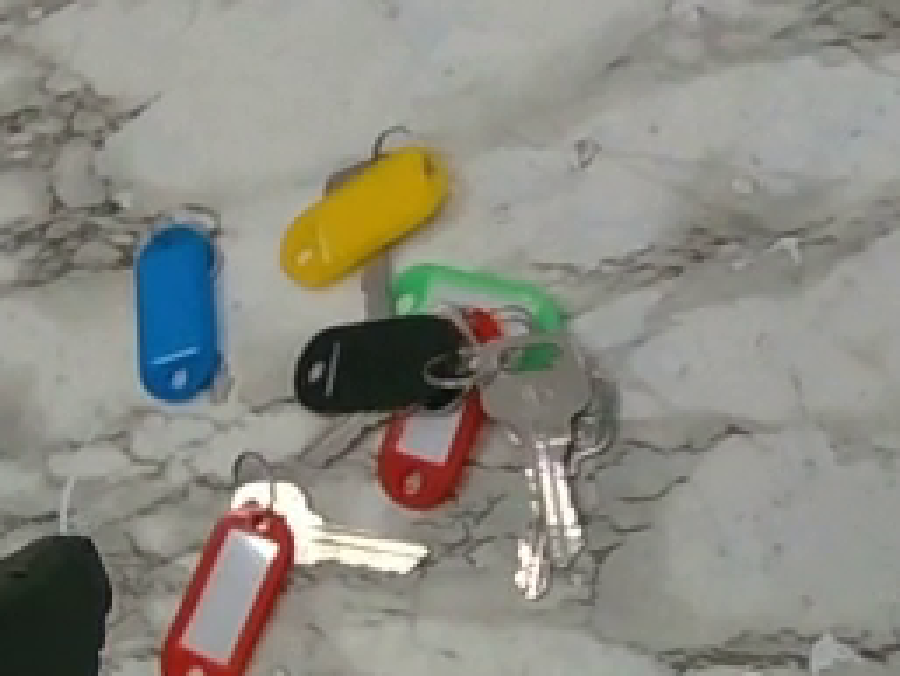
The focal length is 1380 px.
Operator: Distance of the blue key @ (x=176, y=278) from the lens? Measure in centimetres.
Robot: 35.4 cm
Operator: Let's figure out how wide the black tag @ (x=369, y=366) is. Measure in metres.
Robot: 0.022 m
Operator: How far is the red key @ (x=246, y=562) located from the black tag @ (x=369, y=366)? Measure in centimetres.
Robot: 5.4 cm
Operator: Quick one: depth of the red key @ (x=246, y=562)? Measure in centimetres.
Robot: 32.3 cm
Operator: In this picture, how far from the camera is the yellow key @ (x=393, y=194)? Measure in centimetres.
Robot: 34.0 cm
